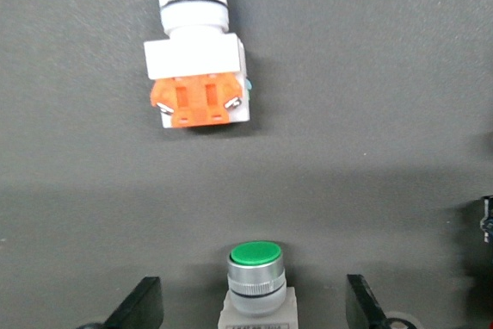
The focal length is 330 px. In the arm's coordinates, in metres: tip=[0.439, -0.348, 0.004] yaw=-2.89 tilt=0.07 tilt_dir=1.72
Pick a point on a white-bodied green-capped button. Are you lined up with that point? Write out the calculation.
White-bodied green-capped button: at (257, 308)
Spot straight below the gripper: (255, 299)
Gap right in the picture ≈ 0.002 m
Gap up in the picture ≈ 0.001 m
Picture right, in the arm's axes = (cos(yaw), sin(yaw)) = (cos(-2.89), sin(-2.89)) = (-0.969, -0.249)
Picture up, in the arm's axes = (-sin(yaw), cos(yaw)) = (0.249, -0.969)
Move = gap right * picture right + gap up * picture up = 0.002 * (-0.969, -0.249) + 0.001 * (0.249, -0.969) = (-0.002, -0.001) m
Goal = tip + move = (0.439, -0.348) + (-0.002, -0.001) = (0.437, -0.349) m
Length of the move = sqrt((-0.002)^2 + (-0.001)^2) = 0.002 m
Lined up (within 0.02 m)? 0.002 < 0.02, so yes
